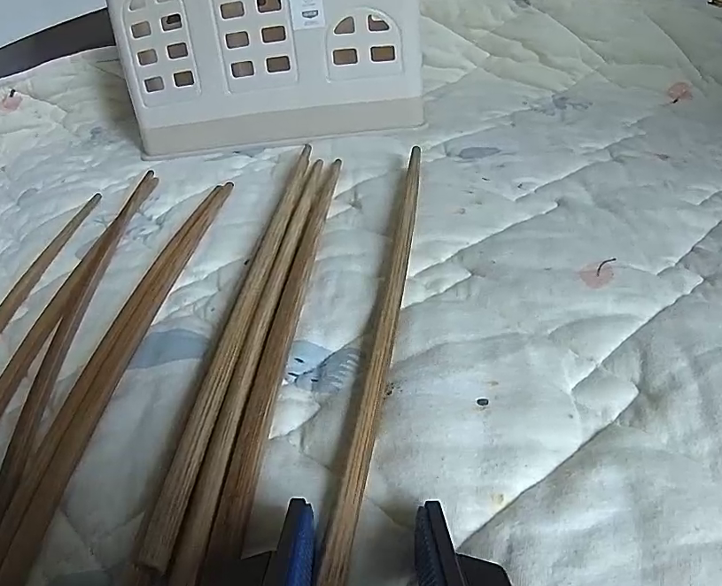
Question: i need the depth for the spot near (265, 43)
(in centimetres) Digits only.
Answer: 30

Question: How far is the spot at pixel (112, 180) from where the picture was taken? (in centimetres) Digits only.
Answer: 33

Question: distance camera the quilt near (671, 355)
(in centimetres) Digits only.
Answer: 15

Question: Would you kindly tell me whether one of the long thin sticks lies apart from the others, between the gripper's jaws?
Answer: Yes, one does.

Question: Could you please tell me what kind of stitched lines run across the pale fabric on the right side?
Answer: Diagonal quilting lines

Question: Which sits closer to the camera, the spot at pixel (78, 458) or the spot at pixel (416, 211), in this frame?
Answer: spot at pixel (78, 458)

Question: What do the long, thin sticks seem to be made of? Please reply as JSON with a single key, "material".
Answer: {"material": "wood"}

